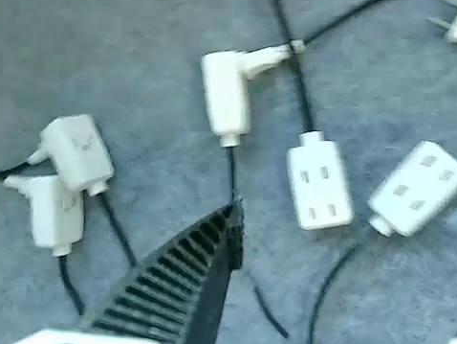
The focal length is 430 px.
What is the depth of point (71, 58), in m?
0.332
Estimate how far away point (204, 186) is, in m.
0.297
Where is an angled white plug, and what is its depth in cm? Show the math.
Pixel: (316, 173)
Opposite edges: (309, 132), (327, 227)
Apparent size = sqrt((327 - 309)**2 + (227 - 132)**2) = 97 px
Real size ~ 5.8 cm
Distance from the camera = focal length * real size / apparent size = 430 * 5.8 / 97 = 25.7 cm
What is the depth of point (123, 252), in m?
0.311
